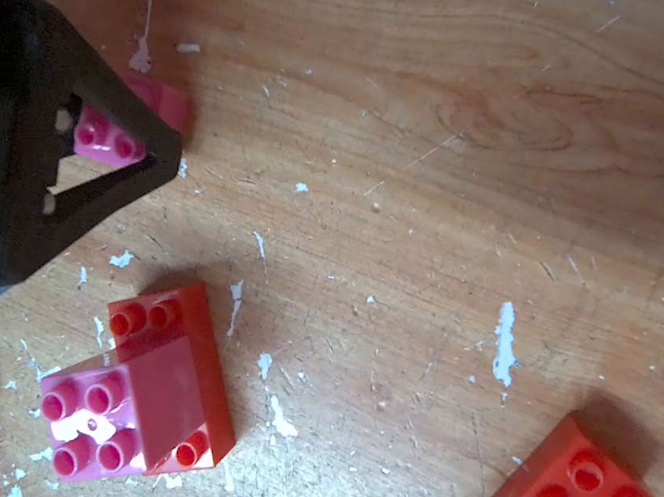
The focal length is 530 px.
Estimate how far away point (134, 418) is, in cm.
15.9
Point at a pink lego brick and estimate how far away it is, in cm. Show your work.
Location: (122, 413)
Edge pixels: (112, 364), (137, 474)
Size in the image = √((137 - 112)² + (474 - 364)²) = 113 px
True size ≈ 3.2 cm
Depth = focal length × true size / size in the image = 530 × 3.2 / 113 = 15.0 cm
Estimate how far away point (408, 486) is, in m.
0.202
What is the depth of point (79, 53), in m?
0.150
